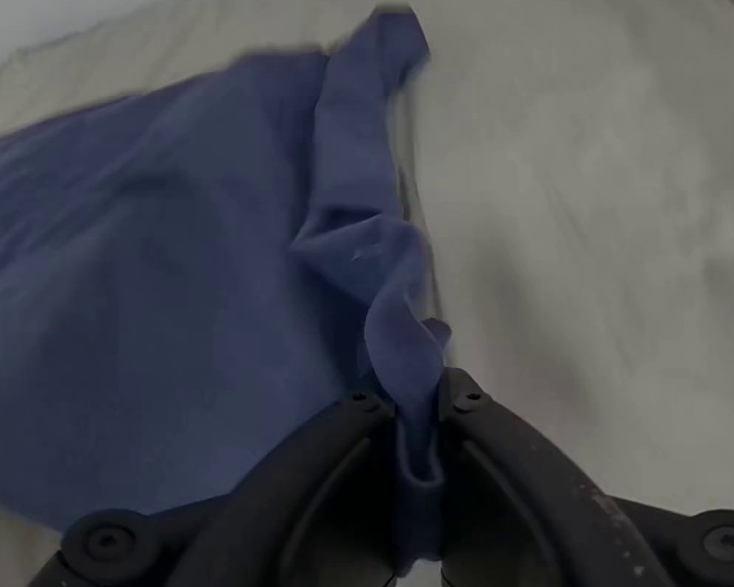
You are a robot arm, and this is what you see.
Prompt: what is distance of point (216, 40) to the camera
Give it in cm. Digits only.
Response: 42.6

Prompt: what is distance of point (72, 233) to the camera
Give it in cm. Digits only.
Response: 25.6

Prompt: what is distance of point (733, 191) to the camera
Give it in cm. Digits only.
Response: 18.4

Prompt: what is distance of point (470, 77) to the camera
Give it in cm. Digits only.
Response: 28.4

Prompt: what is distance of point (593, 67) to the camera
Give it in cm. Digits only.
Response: 26.4

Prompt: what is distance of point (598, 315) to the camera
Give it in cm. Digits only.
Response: 17.8

